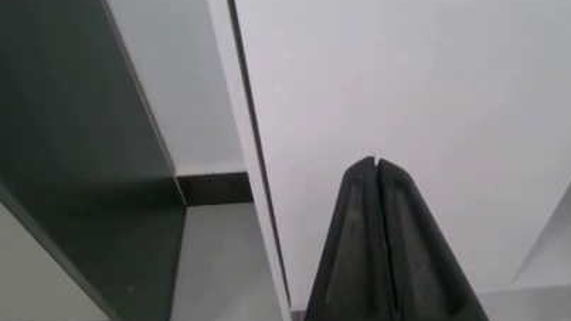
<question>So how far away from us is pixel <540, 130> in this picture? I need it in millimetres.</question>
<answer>Pixel <540, 130> sits about 313 mm away.</answer>
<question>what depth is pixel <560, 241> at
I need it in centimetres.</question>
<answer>Looks like 51.3 cm.</answer>
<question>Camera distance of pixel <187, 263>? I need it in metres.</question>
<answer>About 0.712 m.</answer>
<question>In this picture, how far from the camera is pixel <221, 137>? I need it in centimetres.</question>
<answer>69.2 cm or so.</answer>
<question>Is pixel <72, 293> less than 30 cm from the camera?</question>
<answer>Nope.</answer>
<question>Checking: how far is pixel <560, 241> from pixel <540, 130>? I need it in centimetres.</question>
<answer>That's roughly 27.3 cm.</answer>
